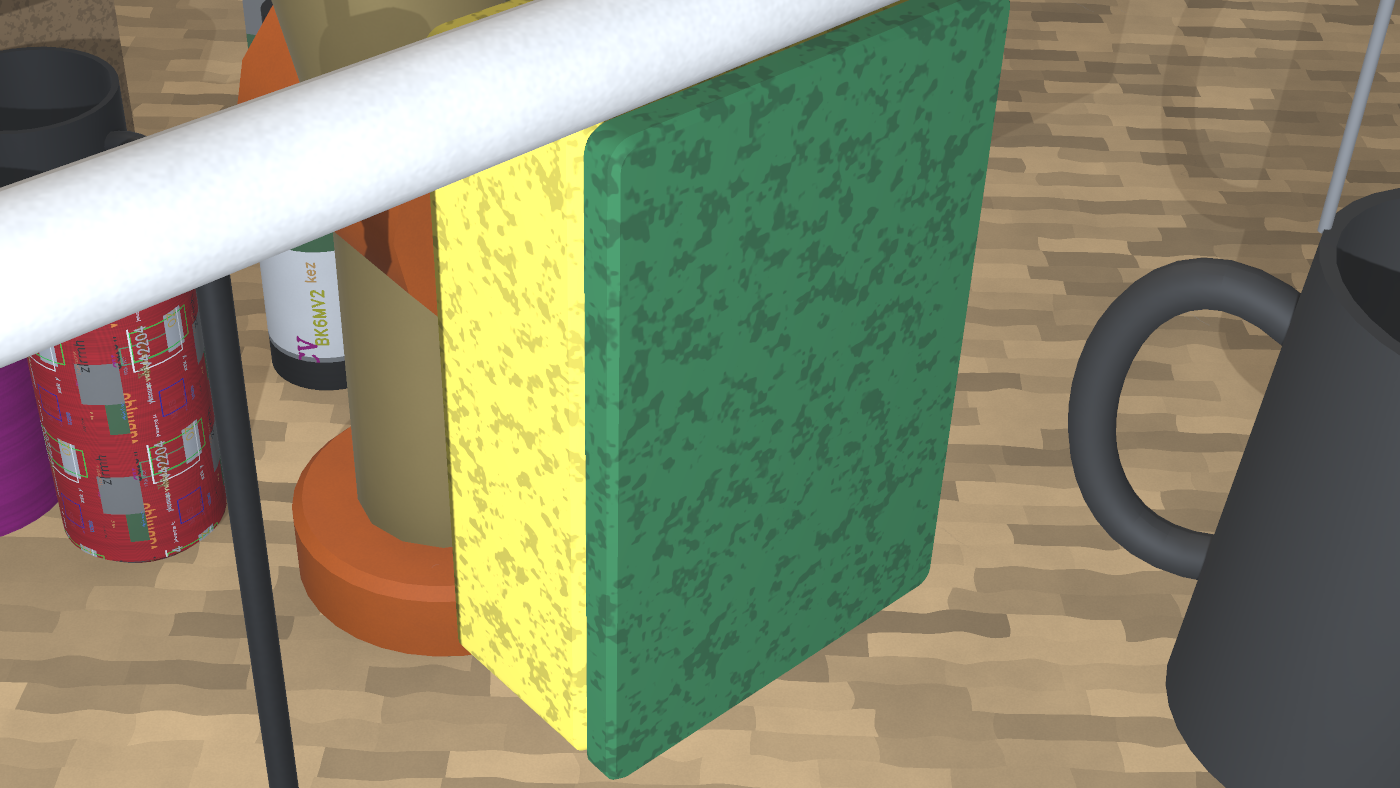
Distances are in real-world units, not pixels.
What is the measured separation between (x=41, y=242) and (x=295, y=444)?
2.136 ft

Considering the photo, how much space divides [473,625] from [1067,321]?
2.128 feet

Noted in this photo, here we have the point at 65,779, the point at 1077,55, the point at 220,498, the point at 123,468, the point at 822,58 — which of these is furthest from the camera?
the point at 1077,55

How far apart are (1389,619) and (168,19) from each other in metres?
0.91

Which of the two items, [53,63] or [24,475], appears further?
[53,63]

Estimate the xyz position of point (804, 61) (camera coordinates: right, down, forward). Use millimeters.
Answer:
(12, -38, 215)

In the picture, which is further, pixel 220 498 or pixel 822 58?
pixel 220 498

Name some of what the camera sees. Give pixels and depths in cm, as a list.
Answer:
- sponge [711,371]: 22.8 cm

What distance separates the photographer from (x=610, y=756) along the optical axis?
0.26 meters

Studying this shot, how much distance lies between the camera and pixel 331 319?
797mm

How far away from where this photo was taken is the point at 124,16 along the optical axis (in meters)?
1.10

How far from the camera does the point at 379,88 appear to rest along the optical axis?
16.8cm

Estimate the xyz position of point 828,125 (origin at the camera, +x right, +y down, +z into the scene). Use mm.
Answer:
(15, -31, 221)

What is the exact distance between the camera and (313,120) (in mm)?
163

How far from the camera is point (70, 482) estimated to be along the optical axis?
0.70 metres

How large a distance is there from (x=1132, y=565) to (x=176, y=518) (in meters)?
0.37

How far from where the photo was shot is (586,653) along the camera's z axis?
24.7 centimetres

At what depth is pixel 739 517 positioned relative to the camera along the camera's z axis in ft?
0.81
